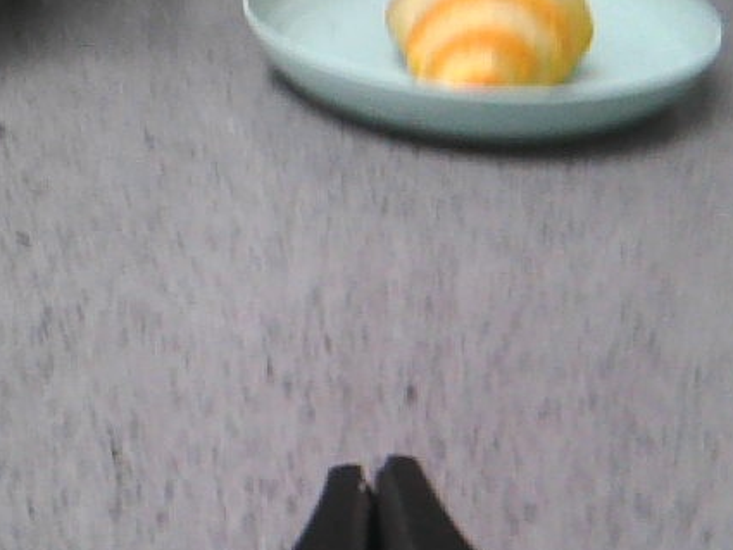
what is the distance from camera to pixel (490,97) minus the distance to pixel (43,331)
In cm, please. Round it. Just the number.
7
Which is the more faraway one, pixel (213,309) or pixel (354,490)?
pixel (213,309)
What's the camera-distance offset of pixel (209,31) beyond pixel (544,378) in cm? Round it. Just the number.
20
Estimate the distance between the camera and pixel (287,399). In cm, please. Round it. Just the number.
20
Please compute the straight-line distance between pixel (43,331) and pixel (544,378). In cm, please. Round it. Just the number.
13
Not the pixel distance, the real one: how far is pixel (354,490) from pixel (209,31) in cm? Round it. Just the number.
35
